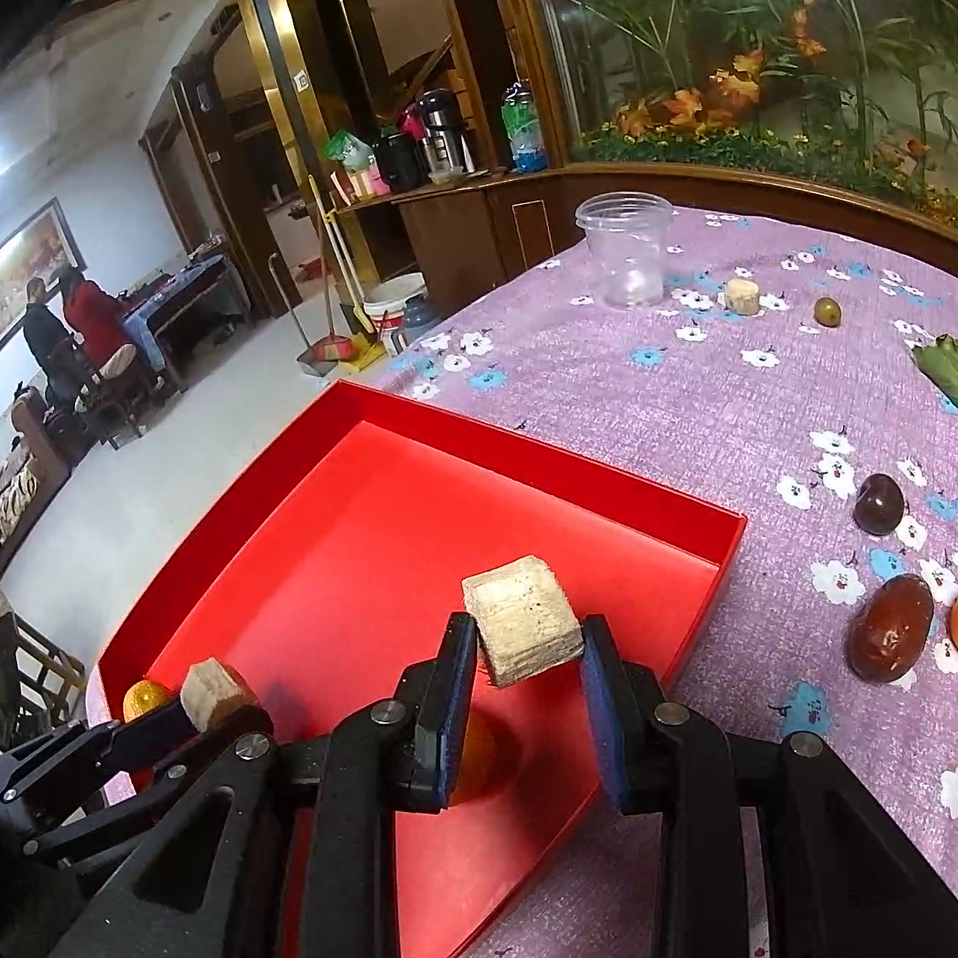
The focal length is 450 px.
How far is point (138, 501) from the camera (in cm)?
183.8
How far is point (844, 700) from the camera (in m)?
0.13
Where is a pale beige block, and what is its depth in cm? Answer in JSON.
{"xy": [522, 613], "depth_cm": 10.8}
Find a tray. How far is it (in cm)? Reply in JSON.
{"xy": [322, 577], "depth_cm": 20.3}
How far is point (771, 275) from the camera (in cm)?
34.7
